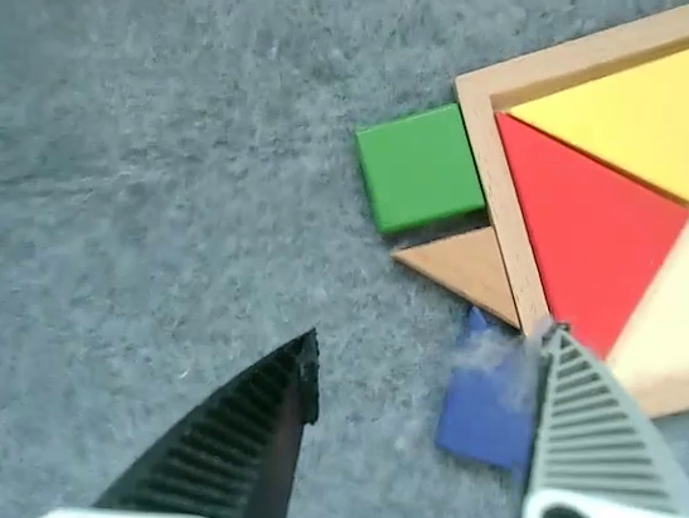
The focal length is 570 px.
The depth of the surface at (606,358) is 7 inches.
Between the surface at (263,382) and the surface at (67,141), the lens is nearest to the surface at (263,382).
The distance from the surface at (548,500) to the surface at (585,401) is 1 inch.
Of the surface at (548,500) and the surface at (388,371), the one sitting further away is the surface at (388,371).
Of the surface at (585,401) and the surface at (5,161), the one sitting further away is the surface at (5,161).
